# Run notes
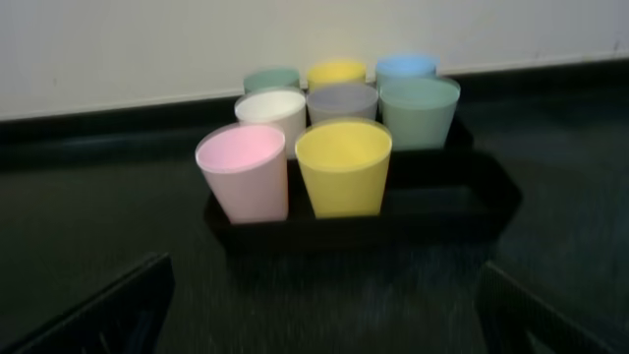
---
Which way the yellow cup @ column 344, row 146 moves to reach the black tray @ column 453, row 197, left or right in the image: right.
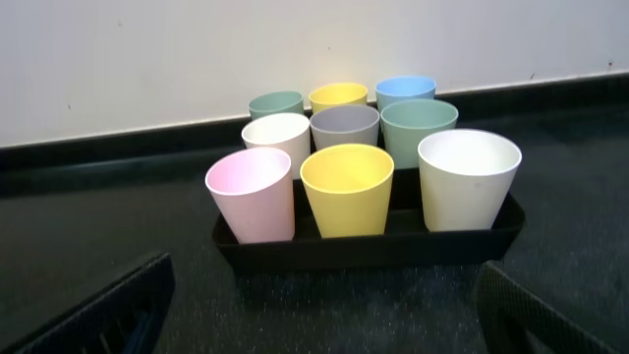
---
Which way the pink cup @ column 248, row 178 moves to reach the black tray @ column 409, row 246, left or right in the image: right.
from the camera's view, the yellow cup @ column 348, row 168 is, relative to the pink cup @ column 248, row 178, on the right.
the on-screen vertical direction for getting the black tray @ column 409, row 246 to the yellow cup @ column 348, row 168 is up
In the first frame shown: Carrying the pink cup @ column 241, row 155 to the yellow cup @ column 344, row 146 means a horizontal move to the right in the frame.
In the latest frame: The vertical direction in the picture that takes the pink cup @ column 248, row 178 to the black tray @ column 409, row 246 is down.
